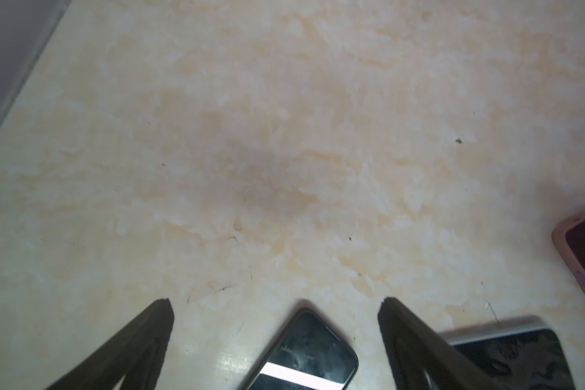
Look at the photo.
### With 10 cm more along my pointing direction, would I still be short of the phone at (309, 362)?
no

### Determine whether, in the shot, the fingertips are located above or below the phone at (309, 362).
above

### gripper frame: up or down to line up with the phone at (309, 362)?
down

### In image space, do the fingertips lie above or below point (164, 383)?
above

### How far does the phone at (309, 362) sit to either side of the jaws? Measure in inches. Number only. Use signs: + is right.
1.4

